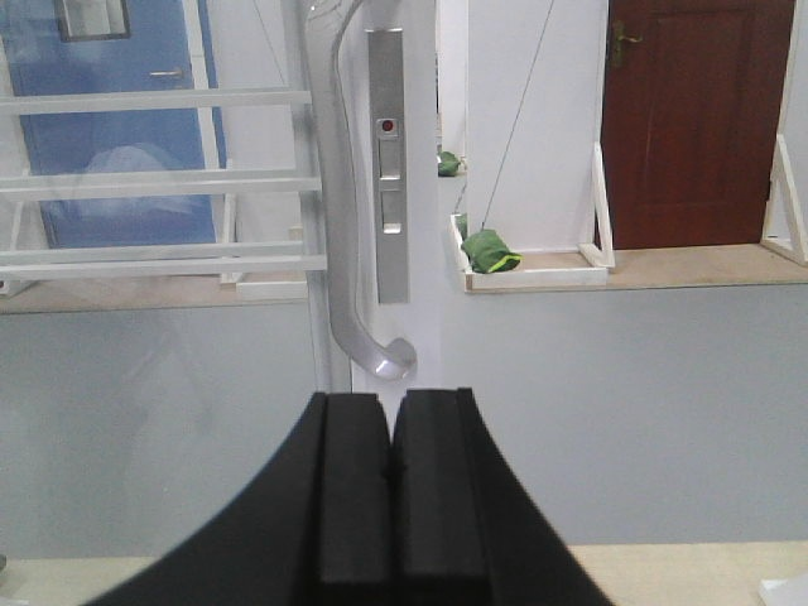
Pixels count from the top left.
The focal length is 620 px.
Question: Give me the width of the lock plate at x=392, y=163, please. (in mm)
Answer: 24 mm

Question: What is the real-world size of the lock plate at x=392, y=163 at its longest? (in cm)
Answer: 21.4 cm

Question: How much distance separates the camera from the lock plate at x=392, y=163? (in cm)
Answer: 48.8 cm

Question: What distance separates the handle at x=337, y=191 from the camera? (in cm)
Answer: 43.9 cm

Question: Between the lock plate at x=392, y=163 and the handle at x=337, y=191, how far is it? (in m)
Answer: 0.068 m

